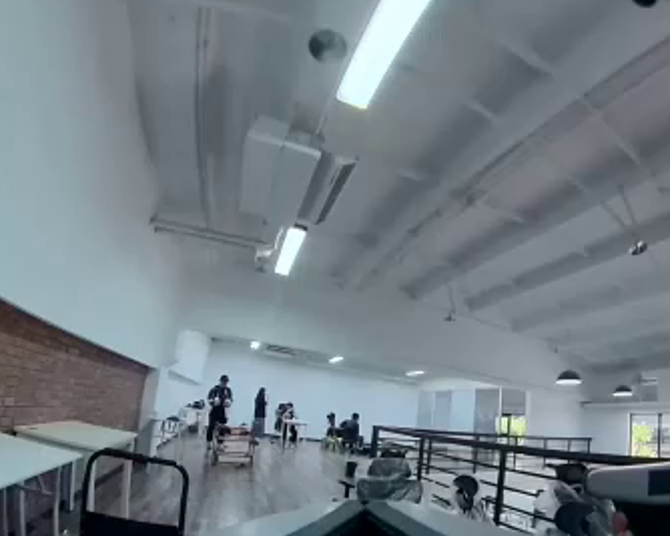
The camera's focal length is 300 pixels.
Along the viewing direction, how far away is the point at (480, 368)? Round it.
Maybe 5.1 m.
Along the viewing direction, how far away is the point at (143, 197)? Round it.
Maybe 2.7 m.
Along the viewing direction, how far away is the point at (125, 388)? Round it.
Maybe 3.0 m.
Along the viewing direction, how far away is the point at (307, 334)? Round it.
Maybe 4.8 m.
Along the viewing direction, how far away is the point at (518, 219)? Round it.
Maybe 3.3 m.
